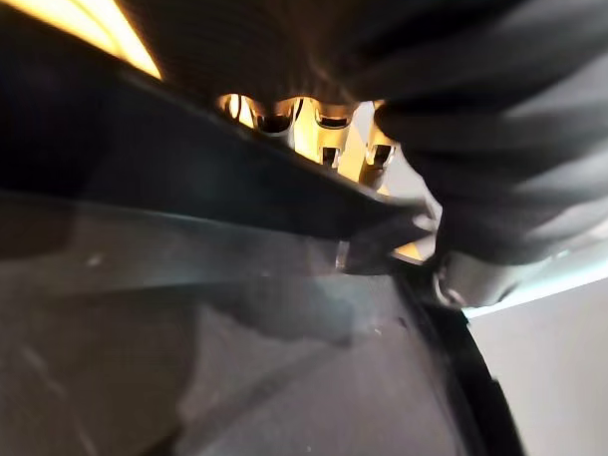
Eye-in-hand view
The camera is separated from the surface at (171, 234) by 8 centimeters.
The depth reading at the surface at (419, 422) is 11 centimeters.
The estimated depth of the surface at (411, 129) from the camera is 7 centimeters.
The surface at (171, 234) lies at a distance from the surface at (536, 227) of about 9 centimeters.
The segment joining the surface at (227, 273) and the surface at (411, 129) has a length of 6 centimeters.
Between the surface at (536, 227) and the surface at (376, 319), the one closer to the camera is the surface at (536, 227).
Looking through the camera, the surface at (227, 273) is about 8 centimeters away.
